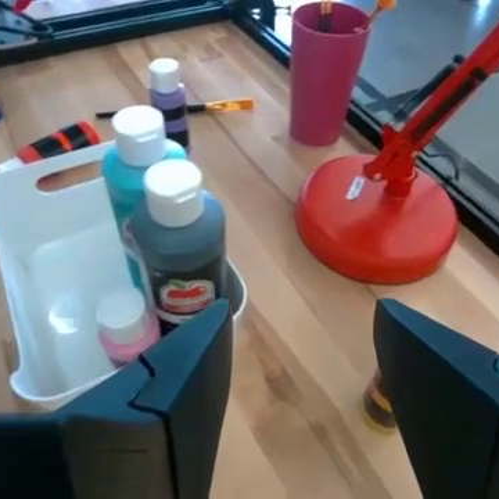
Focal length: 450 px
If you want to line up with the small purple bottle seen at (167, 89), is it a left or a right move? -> left
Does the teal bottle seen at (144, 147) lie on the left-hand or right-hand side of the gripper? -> left
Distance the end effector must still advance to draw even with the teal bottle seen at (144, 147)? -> 147 millimeters
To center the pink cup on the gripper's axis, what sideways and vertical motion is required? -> right: 41 millimeters; up: 75 millimeters
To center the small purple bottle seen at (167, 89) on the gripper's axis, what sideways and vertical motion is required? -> left: 107 millimeters; up: 44 millimeters
